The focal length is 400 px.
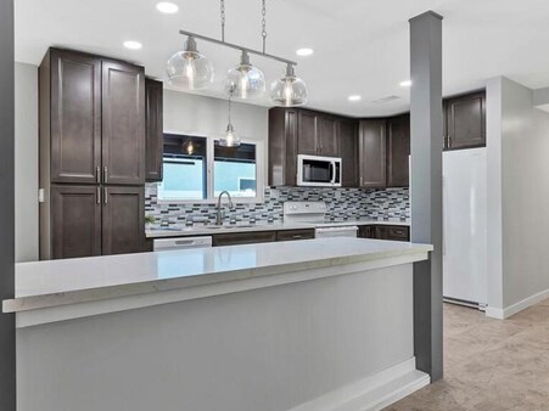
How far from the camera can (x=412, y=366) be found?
8.61 ft

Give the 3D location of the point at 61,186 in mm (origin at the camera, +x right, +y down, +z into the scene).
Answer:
(-1683, -149, 3078)

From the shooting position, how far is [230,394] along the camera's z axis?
1.75 metres

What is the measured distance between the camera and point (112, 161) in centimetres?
330

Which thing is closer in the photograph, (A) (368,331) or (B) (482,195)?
(A) (368,331)

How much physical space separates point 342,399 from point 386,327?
52 cm

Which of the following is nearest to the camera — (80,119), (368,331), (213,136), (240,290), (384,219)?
(240,290)

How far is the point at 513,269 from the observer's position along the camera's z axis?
4304 mm

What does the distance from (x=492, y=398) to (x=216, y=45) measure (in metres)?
3.04

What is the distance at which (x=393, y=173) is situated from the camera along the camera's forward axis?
5703mm

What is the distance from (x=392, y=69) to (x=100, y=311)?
3.43 m

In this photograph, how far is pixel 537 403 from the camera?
2.40m

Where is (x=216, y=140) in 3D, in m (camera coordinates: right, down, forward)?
(-0.69, -0.77, 4.67)

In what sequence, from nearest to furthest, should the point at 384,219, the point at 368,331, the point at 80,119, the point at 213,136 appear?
the point at 368,331 < the point at 80,119 < the point at 213,136 < the point at 384,219

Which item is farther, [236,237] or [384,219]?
[384,219]

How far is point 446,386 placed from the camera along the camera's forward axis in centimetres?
260

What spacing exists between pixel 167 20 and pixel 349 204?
13.8 feet

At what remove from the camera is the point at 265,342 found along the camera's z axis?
73.8 inches

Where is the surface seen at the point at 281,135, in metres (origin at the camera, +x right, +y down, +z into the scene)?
(0.09, -0.88, 5.04)

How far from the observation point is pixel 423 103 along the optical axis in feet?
8.65

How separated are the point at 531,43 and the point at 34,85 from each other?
13.4 feet

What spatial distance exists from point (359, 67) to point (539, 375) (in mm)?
2780

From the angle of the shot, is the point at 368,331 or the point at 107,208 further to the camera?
the point at 107,208
